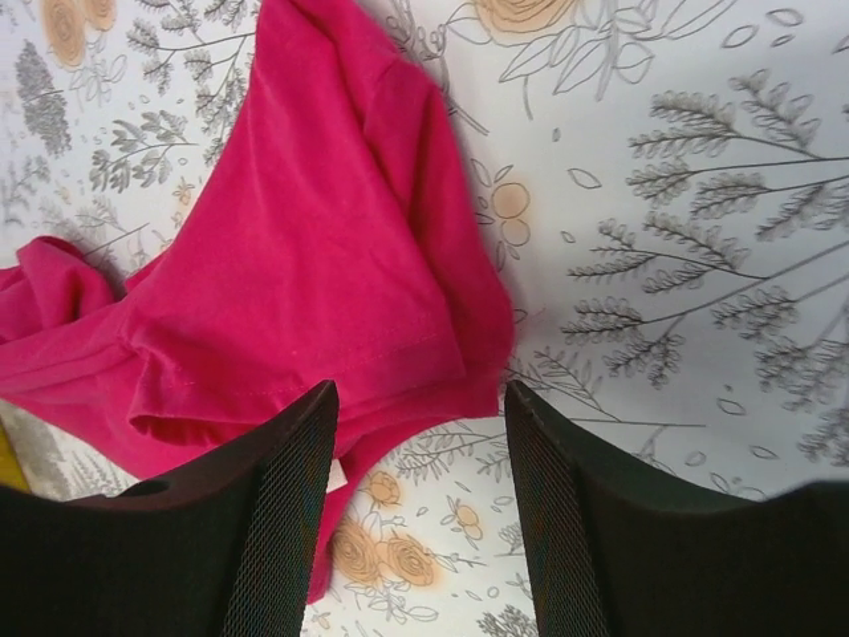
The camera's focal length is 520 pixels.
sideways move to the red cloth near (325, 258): 3.5 centimetres left.
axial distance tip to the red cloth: 5.9 centimetres.
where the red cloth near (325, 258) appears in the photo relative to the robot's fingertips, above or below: Above.
